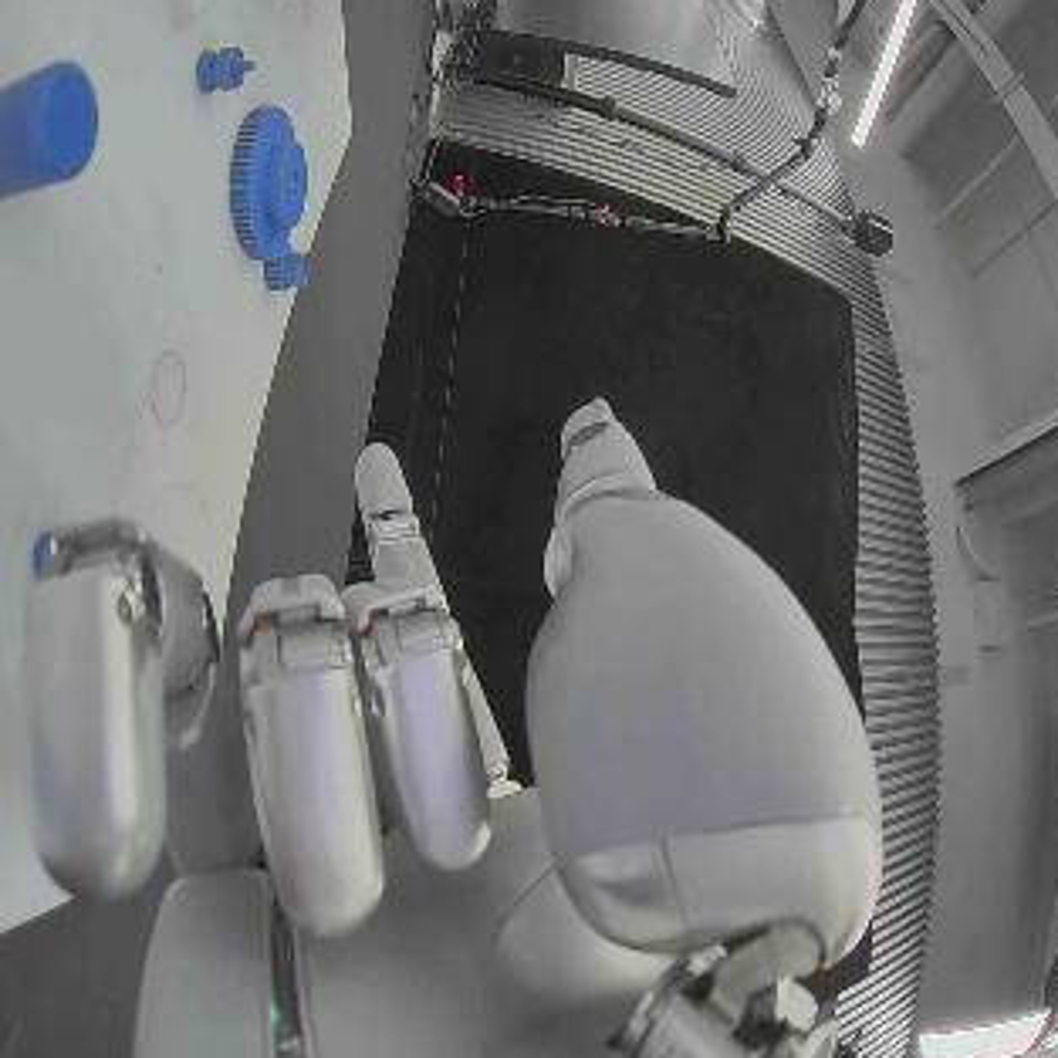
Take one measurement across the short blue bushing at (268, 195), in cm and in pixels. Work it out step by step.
True size ≈ 7.5 cm
Endpoints: (268, 109), (268, 285)
Apparent size = 285 − 109 = 176 px
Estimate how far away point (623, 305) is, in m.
1.039
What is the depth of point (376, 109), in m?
0.356
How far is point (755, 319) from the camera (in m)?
1.142
